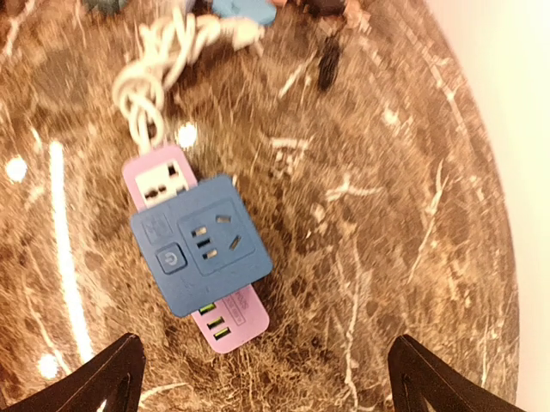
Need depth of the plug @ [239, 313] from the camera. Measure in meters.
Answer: 0.204
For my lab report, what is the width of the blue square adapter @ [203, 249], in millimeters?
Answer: 58
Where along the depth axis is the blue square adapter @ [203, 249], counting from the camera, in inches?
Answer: 5.7
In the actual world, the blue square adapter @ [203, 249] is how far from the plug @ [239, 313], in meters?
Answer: 0.082
